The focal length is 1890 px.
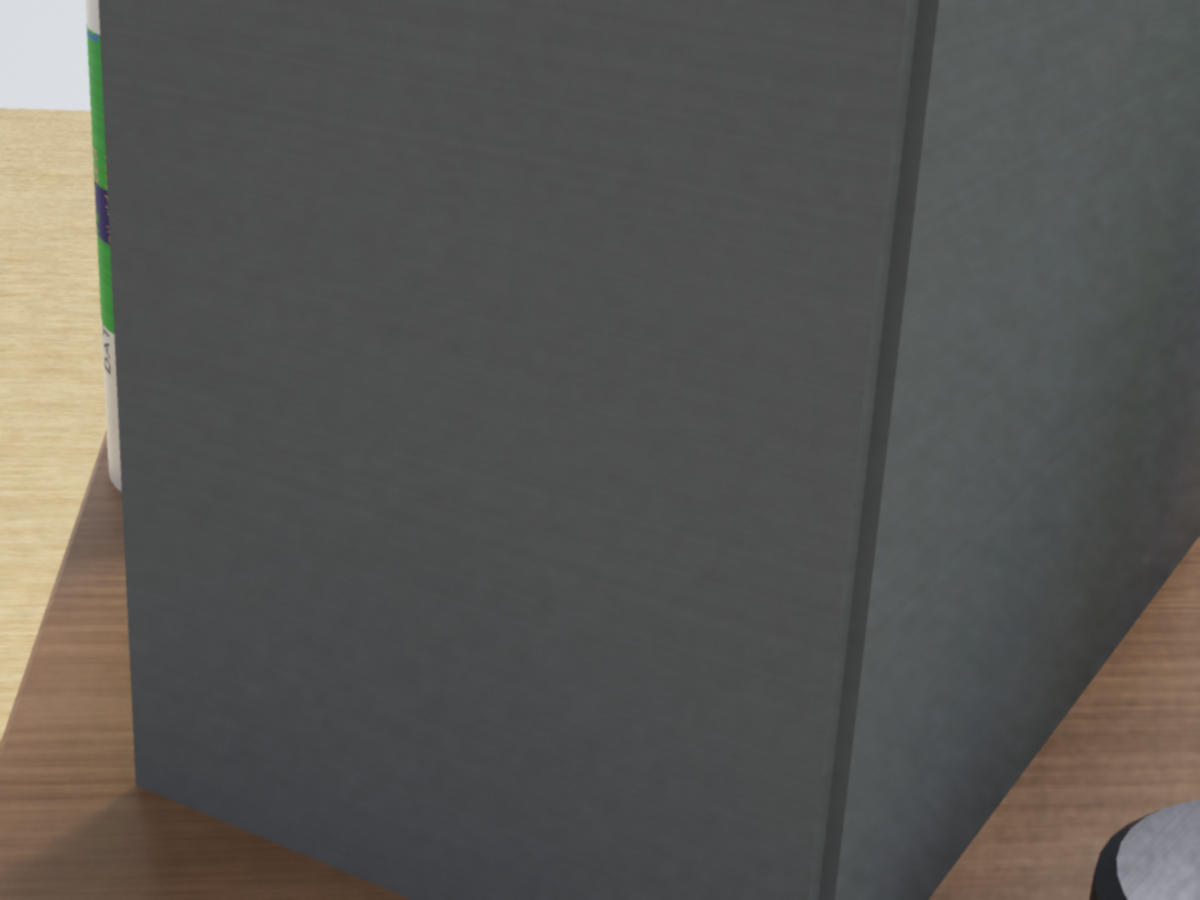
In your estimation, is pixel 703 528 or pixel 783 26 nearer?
pixel 783 26

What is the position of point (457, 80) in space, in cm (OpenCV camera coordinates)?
(-2.7, -7.1, 36.3)

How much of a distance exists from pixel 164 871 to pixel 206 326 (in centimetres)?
13.0

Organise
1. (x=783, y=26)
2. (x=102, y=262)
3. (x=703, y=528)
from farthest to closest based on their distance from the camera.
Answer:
1. (x=102, y=262)
2. (x=703, y=528)
3. (x=783, y=26)

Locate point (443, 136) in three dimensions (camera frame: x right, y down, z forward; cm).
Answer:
(-3.1, -6.1, 36.9)

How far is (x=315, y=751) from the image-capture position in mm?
440

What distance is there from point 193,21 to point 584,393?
0.377 feet

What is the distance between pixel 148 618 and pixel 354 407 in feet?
0.30

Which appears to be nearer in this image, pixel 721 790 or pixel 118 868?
pixel 721 790

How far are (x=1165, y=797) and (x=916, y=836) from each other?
0.10 meters

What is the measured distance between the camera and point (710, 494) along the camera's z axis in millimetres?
362

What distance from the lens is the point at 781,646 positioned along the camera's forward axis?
1.195 feet

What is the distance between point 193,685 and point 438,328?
4.96 inches

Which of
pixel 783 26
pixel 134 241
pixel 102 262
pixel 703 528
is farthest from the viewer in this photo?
pixel 102 262

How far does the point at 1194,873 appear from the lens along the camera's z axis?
402 mm

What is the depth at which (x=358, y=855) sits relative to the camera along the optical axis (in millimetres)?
443

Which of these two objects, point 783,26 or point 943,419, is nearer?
point 783,26

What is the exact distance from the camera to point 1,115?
4.90 m

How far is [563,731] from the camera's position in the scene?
39.9 cm

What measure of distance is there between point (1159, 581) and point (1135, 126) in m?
0.21

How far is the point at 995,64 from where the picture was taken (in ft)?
1.15

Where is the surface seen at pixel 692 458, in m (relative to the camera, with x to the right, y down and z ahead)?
(0.018, 0.002, 0.362)

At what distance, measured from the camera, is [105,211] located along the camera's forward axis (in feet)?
2.00
